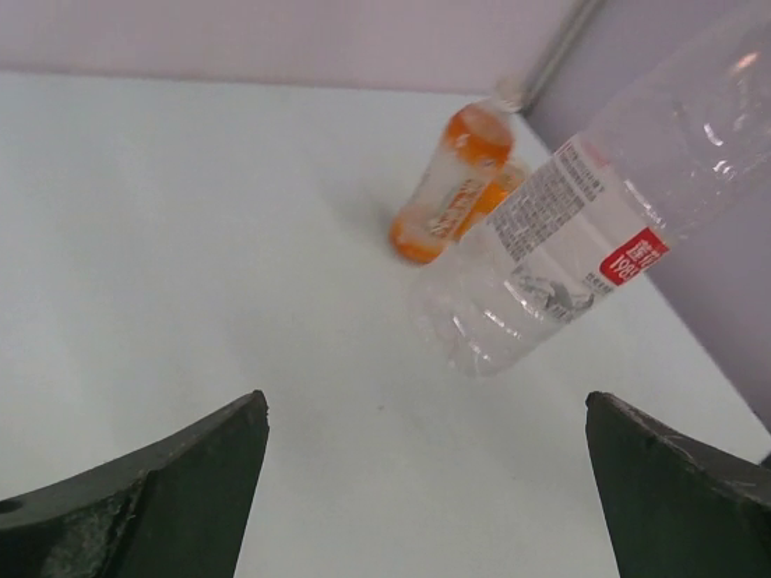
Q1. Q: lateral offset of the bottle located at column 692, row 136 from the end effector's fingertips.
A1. 9.5 cm to the right

